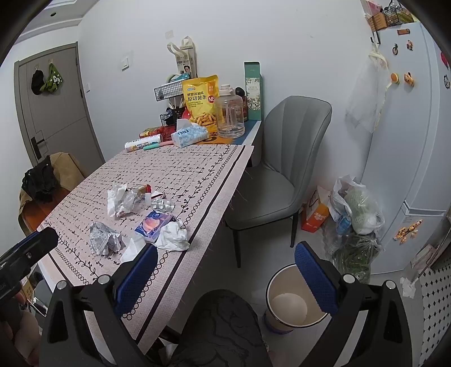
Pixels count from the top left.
Question: Tell me the x, y and z of the white tissue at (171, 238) as seen from the camera, in metres, with x right, y down, z forward.
Answer: (-0.089, 0.074, 0.269)

Question: Suppose the camera sits at the origin with axes x right, y down, z forward. Where, in metres, is the tissue pack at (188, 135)?
Answer: (-0.150, -0.236, 0.667)

